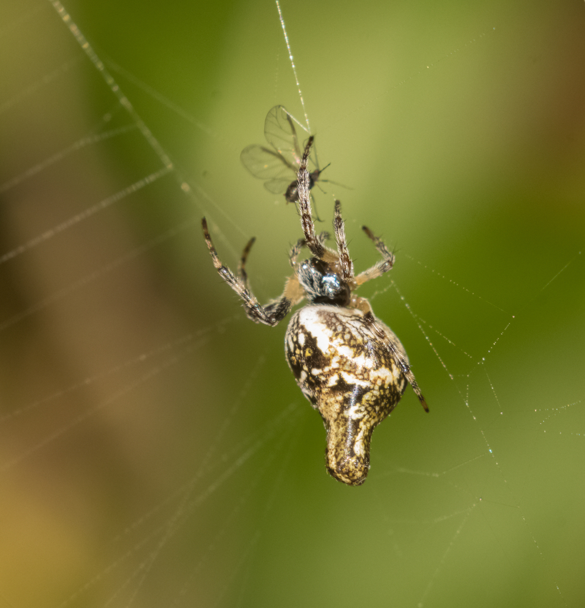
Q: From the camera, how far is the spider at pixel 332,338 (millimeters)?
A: 17mm.
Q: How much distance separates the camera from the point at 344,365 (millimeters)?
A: 17mm.
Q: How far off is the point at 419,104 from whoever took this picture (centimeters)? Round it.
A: 2cm.
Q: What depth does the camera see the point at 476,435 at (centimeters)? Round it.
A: 2cm.
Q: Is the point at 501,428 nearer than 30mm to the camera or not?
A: Yes.
